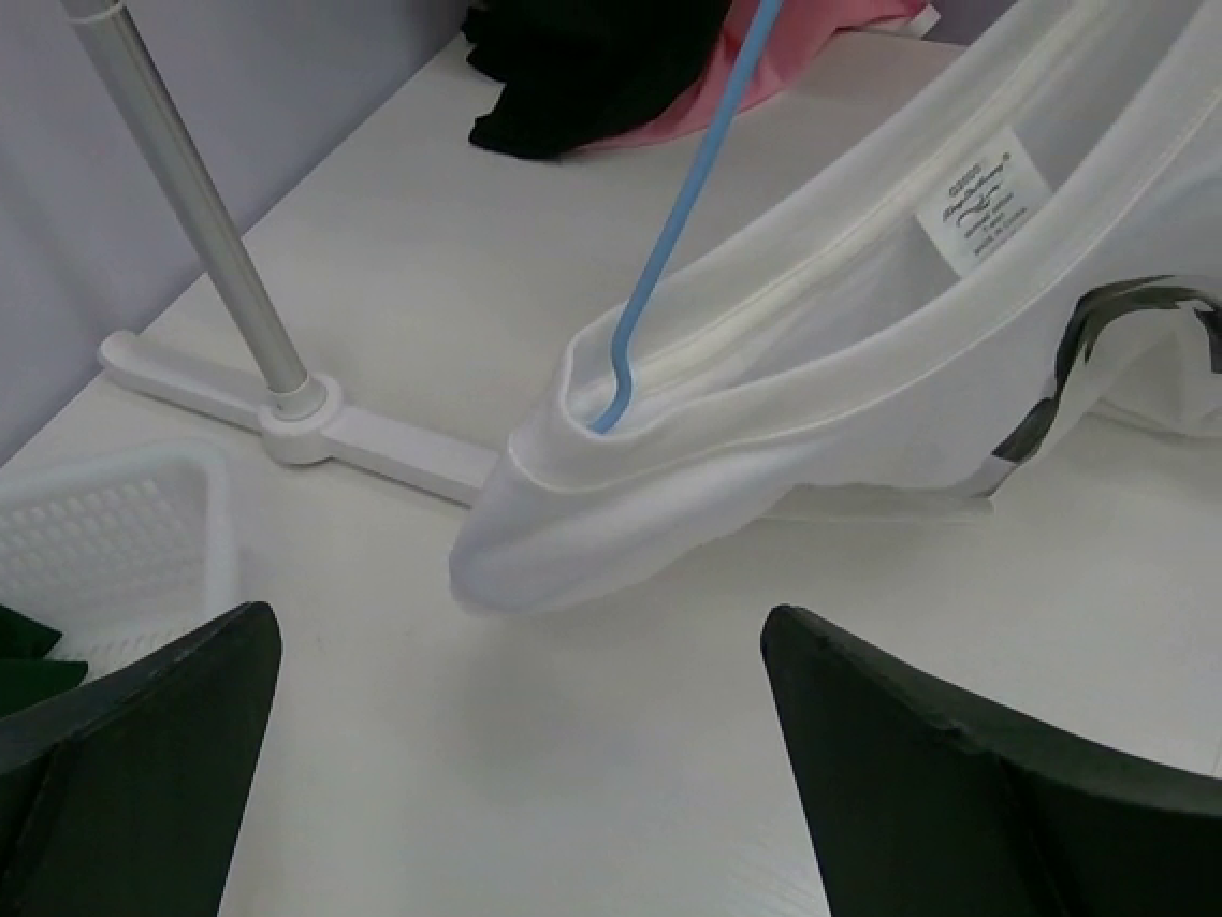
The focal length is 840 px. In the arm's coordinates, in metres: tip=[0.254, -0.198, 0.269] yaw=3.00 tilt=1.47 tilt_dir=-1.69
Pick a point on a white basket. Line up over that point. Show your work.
White basket: at (112, 548)
Where the gripper would land: (654, 906)
Error right in the picture ≈ -0.274 m
Error up in the picture ≈ 0.175 m
Picture right, in the arm's axes = (cos(yaw), sin(yaw)) = (cos(3.00), sin(3.00)) = (-0.990, 0.141)
Picture up, in the arm's axes = (-sin(yaw), cos(yaw)) = (-0.141, -0.990)
Move = error right · picture right + error up · picture up = -0.274 · (-0.990, 0.141) + 0.175 · (-0.141, -0.990) = (0.247, -0.212) m
New position = tip + move = (0.254, -0.198) + (0.247, -0.212) = (0.501, -0.410) m
Distance to move = √(0.247² + (-0.212)²) = 0.326 m
Lined up before moving (within 0.02 m)? 0.326 ≥ 0.02, so no
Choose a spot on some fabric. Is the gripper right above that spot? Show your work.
Fabric: at (823, 353)
Where the gripper would land: (654, 906)
Error right in the picture ≈ 0.070 m
Error up in the picture ≈ 0.092 m
Picture right, in the arm's axes = (cos(yaw), sin(yaw)) = (cos(3.00), sin(3.00)) = (-0.990, 0.141)
Picture up, in the arm's axes = (-sin(yaw), cos(yaw)) = (-0.141, -0.990)
Move = error right · picture right + error up · picture up = 0.070 · (-0.990, 0.141) + 0.092 · (-0.141, -0.990) = (-0.082, -0.081) m
New position = tip + move = (0.254, -0.198) + (-0.082, -0.081) = (0.172, -0.279) m
Distance to move = √((-0.082)² + (-0.081)²) = 0.115 m
Lined up (within 0.02 m)? 0.115 ≥ 0.02, so no
